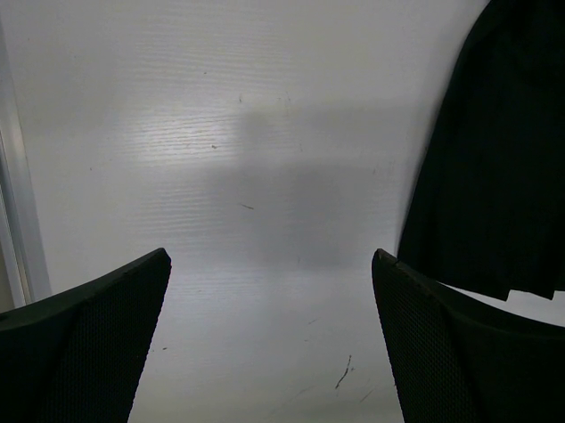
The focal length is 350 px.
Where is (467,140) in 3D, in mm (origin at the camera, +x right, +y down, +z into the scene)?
(160, -62, 302)

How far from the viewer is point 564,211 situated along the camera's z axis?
31.9cm

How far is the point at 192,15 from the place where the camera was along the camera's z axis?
270 mm

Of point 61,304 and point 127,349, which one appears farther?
point 127,349

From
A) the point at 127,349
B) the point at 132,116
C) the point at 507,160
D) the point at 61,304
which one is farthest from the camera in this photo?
the point at 507,160

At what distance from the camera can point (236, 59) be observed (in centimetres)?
28.0

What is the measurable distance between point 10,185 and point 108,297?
0.26 m

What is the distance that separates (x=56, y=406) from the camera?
76mm

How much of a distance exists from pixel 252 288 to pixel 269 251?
3.8 centimetres

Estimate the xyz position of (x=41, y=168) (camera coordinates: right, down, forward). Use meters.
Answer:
(-0.196, -0.035, 0.283)

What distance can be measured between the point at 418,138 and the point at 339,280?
146mm

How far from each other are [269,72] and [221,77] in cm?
3.9

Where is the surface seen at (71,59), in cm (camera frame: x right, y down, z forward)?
(-16.3, -11.8, 26.9)

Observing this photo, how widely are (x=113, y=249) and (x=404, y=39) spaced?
303 mm

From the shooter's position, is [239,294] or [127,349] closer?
[127,349]

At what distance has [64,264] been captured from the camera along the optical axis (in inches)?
11.80

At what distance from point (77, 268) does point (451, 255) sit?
0.34 m

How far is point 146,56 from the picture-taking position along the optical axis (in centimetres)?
27.3

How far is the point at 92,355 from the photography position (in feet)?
0.29

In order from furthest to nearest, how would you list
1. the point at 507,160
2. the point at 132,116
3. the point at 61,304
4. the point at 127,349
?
1. the point at 507,160
2. the point at 132,116
3. the point at 127,349
4. the point at 61,304

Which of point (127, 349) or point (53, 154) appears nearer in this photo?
point (127, 349)

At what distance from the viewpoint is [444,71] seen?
297mm

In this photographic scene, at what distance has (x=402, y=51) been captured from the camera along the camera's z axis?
0.953 ft
